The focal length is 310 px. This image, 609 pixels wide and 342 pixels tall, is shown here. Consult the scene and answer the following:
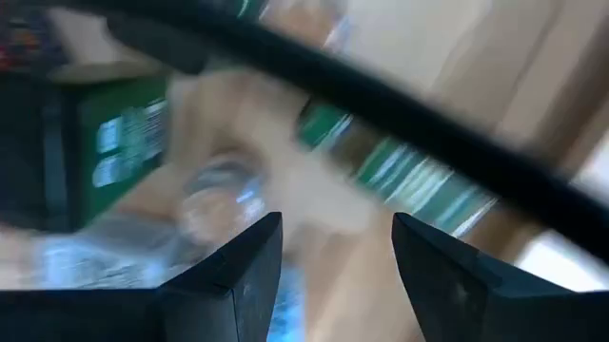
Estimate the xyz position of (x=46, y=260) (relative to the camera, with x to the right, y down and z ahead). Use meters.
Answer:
(-0.138, 0.046, 0.160)

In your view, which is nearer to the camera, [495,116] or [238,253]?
[238,253]

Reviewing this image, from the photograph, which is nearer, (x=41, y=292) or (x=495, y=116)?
(x=41, y=292)

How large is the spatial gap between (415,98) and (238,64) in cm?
10.3

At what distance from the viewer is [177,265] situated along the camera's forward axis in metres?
0.17

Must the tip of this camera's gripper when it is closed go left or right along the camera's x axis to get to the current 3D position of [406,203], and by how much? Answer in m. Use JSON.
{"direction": "right", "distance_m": 0.039}

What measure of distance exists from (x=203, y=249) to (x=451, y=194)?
0.480ft

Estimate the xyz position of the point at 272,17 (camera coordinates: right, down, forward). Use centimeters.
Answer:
(-1.3, -5.6, 11.0)

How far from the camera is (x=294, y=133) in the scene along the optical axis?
186 mm

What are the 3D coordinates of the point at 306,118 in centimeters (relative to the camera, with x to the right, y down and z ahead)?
(-0.1, -2.6, 14.6)

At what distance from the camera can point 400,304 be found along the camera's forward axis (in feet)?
0.77

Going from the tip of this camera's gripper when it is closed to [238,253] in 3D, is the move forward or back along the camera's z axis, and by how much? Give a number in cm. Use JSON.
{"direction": "back", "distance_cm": 3.6}

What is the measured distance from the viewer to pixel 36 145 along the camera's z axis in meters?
0.10

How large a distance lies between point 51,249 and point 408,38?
0.22m

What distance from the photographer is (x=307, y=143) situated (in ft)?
0.50

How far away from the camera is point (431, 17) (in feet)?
0.55

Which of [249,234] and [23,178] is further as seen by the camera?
[23,178]

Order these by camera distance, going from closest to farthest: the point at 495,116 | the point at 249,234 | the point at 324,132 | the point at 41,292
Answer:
the point at 41,292 → the point at 249,234 → the point at 324,132 → the point at 495,116

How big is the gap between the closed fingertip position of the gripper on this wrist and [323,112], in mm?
58

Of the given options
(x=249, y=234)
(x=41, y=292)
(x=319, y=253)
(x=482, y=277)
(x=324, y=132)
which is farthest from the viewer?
(x=319, y=253)

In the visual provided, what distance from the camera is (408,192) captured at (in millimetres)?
154

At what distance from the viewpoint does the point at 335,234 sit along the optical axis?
21.1 centimetres

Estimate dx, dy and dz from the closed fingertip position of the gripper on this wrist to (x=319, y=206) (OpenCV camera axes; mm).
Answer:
(-3, 4, 95)

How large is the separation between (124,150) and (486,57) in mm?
195

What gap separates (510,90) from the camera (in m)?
0.18

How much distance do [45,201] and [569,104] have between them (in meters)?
0.27

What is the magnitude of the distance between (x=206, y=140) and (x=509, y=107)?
0.18 metres
